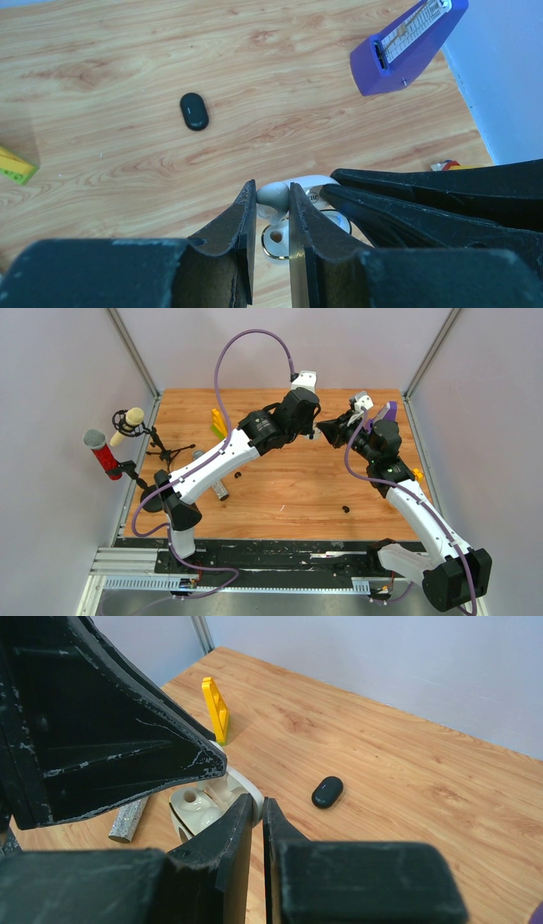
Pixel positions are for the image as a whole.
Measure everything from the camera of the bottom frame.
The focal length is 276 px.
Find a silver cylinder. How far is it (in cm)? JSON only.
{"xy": [128, 820], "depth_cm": 48.9}
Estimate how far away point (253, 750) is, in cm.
58.6
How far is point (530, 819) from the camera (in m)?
0.414
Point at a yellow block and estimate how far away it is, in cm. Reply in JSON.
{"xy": [216, 709], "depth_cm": 55.1}
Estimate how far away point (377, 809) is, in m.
0.462
